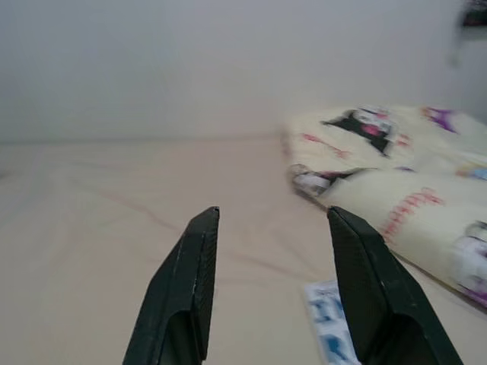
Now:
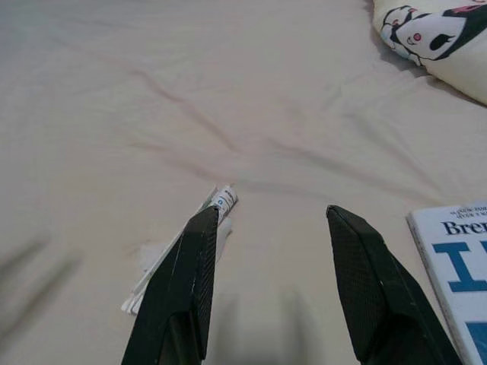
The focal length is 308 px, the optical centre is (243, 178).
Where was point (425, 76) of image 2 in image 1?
[314, 204]
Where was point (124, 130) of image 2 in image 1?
[136, 248]
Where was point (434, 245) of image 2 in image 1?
[310, 302]
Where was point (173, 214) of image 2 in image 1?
hidden
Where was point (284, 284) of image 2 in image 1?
[239, 330]
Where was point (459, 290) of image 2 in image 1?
[318, 321]
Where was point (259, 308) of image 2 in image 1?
[227, 343]
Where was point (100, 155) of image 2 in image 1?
[124, 266]
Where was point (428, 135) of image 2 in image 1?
[313, 241]
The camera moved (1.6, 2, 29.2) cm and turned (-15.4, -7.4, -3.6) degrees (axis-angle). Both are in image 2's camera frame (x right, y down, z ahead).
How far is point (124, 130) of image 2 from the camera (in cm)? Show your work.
Same point in image 1: (136, 248)
Lens distortion: small
With the camera's turn undone = (136, 248) rotated by (15.4, 7.4, 3.6) degrees = (179, 158)
Disparity in x = 179 − 124 = 55 px
Pixels from centre = 179 − 243 = -64 px
Depth = (focal length × move right − pixels from centre × move ahead) ÷ disparity = (308 × 1.6 − (-64) × 29.2) ÷ 55 = (492.8 − (-1868.8)) ÷ 55 = 2361.6 ÷ 55 = 42.9 cm
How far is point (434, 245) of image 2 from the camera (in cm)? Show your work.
Same point in image 1: (310, 302)
Lens distortion: small
With the camera's turn undone = (310, 302) rotated by (15.4, 7.4, 3.6) degrees = (342, 221)
Disparity in x = 342 − 434 = -92 px
Pixels from centre = 342 − 243 = 99 px
Depth = (focal length × move right − pixels from centre × move ahead) ÷ disparity = (308 × 1.6 − 99 × 29.2) ÷ (-92) = (492.8 − 2890.8) ÷ (-92) = -2398 ÷ (-92) = 26.1 cm
